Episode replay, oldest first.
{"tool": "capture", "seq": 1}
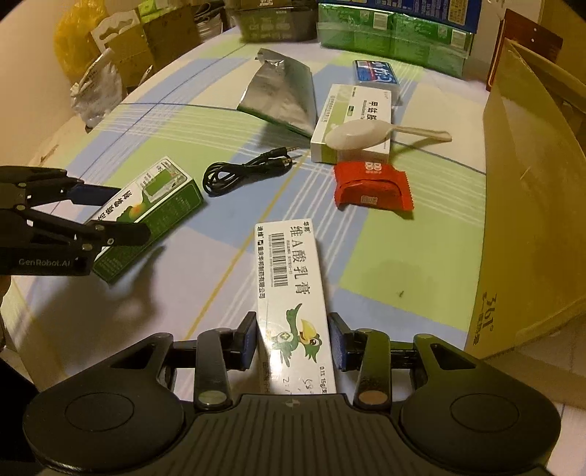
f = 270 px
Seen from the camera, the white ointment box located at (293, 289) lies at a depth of 14.1 centimeters.
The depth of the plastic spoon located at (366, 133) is 21.8 centimeters.
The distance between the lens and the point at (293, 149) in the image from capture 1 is 26.0 centimeters.
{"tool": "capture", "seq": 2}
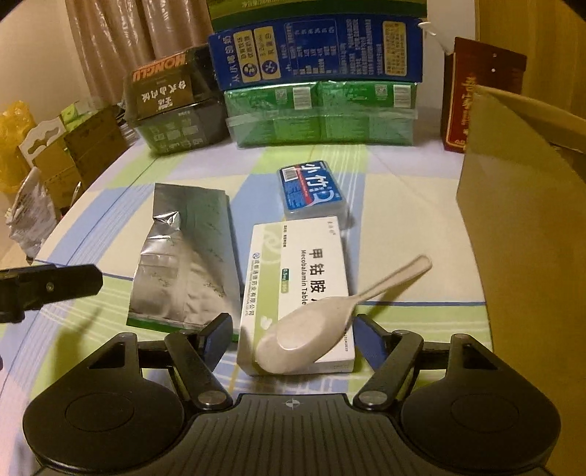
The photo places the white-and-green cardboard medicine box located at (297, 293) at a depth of 18.0 centimeters.
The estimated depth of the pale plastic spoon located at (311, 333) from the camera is 15.2 centimeters.
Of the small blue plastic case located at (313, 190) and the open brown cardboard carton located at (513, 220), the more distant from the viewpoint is the small blue plastic case.
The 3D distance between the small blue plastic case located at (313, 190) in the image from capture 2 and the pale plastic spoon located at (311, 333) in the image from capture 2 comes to 13.8 centimeters.
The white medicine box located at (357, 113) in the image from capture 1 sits 24.4 centimeters from the camera.
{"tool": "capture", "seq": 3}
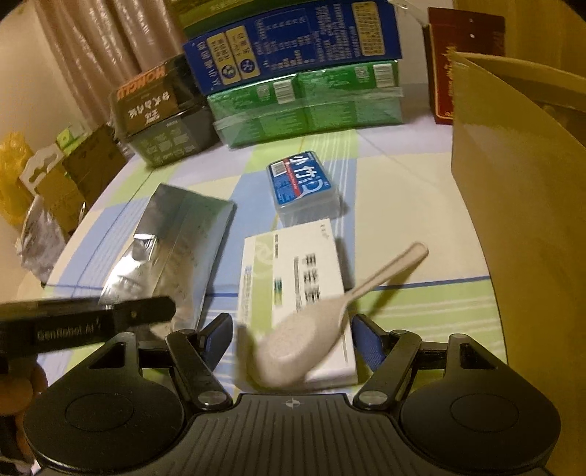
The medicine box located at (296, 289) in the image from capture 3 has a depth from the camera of 17.8 centimeters.
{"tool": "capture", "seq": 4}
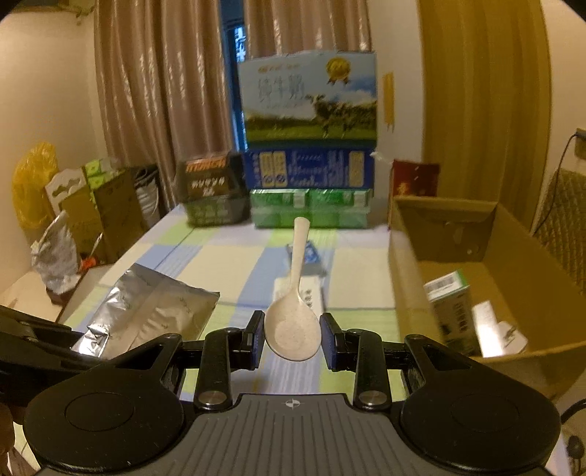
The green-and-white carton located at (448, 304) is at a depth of 24.5 centimeters.
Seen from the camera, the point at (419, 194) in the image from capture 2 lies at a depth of 26.8 centimeters.
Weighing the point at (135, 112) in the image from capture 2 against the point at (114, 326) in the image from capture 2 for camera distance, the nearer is the point at (114, 326) in the image from capture 2.
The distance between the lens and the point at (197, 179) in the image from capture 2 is 35.5 centimeters.
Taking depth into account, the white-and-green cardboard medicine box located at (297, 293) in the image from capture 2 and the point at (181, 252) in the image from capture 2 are 8.7 centimeters apart.
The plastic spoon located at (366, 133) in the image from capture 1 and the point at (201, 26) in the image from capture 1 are 144.2 centimeters apart.
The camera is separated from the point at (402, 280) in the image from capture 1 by 18.2 centimeters.
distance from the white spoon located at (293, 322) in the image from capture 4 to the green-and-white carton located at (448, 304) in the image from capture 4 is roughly 19.7 centimeters
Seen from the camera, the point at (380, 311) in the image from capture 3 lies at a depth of 17.8 centimeters.
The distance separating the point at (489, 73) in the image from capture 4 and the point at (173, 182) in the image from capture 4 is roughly 174.3 centimeters.
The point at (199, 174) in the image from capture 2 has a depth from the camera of 36.3 centimeters.
